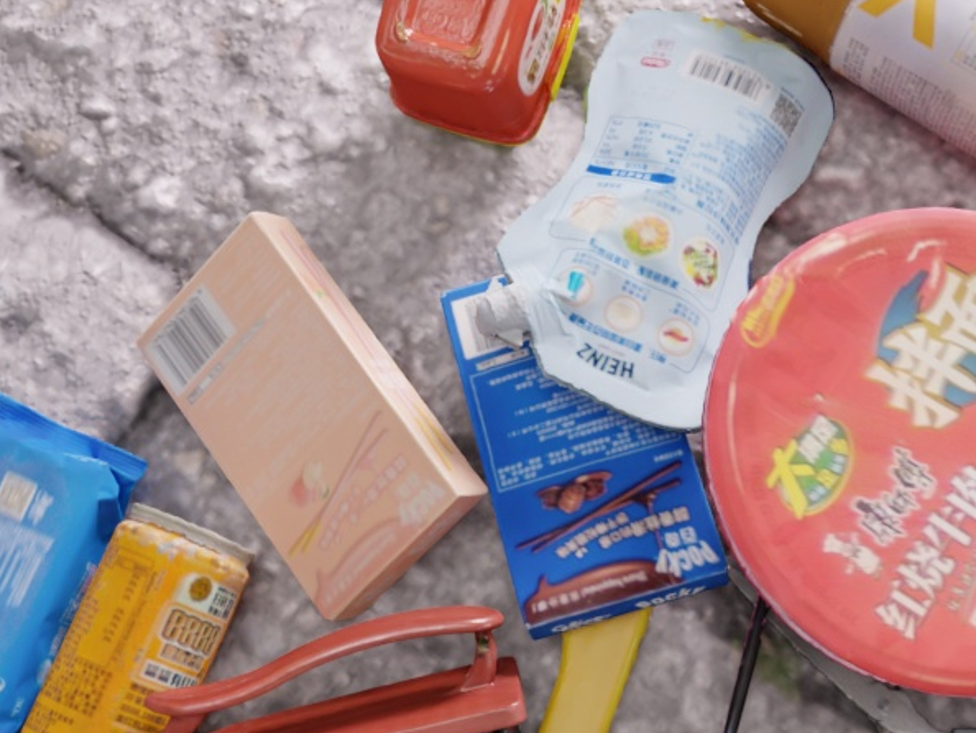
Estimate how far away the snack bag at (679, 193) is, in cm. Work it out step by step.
Opposite edges: (735, 25), (575, 390)
True size ≈ 16.8 cm
Size in pixels = √((735 - 575)² + (390 - 25)²) = 399 px
Focal length ≈ 1510 px
Depth = focal length · true size / size in pixels = 1510 · 16.8 / 399 = 63.6 cm
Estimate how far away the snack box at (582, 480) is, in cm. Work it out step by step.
Opposite edges: (500, 278), (601, 620)
True size ≈ 14.9 cm
Size in pixels = √((601 - 500)² + (620 - 278)²) = 357 px
Depth = focal length · true size / size in pixels = 1510 · 14.9 / 357 = 63.0 cm
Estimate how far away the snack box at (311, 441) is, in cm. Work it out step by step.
Opposite edges: (196, 271), (412, 565)
True size ≈ 15.4 cm
Size in pixels = √((412 - 196)² + (565 - 271)²) = 365 px
Depth = focal length · true size / size in pixels = 1510 · 15.4 / 365 = 63.7 cm
